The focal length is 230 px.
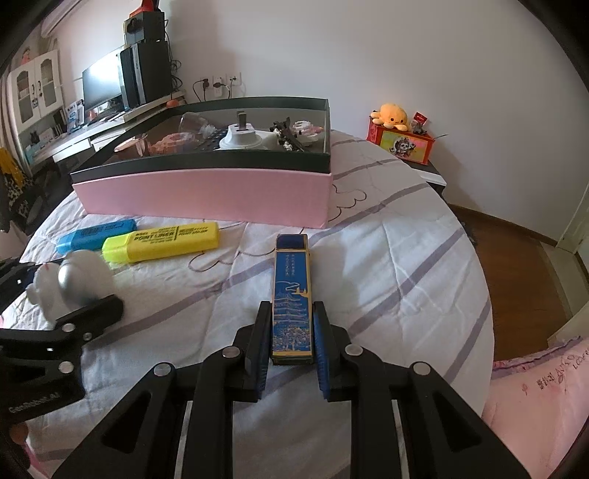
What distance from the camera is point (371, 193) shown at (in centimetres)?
19.7

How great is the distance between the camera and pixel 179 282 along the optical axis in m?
0.132

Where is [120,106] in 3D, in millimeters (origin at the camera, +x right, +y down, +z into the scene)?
(-935, -808, 788)

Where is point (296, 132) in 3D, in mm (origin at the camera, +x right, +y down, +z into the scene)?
(8, -145, 246)

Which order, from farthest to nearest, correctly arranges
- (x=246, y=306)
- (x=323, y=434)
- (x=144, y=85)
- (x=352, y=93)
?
1. (x=352, y=93)
2. (x=144, y=85)
3. (x=246, y=306)
4. (x=323, y=434)

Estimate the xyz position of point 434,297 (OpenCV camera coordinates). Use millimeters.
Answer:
(92, 28, 121)

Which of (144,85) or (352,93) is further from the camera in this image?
(352,93)

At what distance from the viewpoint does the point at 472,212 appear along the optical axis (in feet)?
4.260

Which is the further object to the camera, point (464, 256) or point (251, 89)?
point (251, 89)

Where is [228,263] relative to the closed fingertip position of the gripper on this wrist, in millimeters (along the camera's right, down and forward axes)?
(-40, -30, 13)

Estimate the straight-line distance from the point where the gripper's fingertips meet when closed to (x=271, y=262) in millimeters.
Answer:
35

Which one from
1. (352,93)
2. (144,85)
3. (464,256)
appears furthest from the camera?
(352,93)

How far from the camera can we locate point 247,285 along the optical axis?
5.15 inches

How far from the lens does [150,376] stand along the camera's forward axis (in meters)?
0.058

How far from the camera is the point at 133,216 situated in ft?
0.594

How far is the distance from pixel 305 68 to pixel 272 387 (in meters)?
1.283

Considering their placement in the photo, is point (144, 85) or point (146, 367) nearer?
point (146, 367)

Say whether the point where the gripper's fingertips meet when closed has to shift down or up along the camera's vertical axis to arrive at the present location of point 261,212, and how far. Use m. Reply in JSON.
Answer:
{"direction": "up", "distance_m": 0.066}

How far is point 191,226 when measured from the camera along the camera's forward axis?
0.494 ft

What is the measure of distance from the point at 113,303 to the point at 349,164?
25.3 centimetres

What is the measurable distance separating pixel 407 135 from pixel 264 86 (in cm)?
78.5

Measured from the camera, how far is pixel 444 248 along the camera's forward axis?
0.490 feet

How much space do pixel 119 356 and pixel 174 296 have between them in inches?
2.11

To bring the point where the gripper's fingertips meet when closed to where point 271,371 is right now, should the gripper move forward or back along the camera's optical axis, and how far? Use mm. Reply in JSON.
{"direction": "back", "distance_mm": 33}

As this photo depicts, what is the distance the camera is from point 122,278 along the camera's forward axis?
0.132 meters

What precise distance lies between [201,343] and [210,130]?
0.282 metres

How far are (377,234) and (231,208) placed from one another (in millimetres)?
110
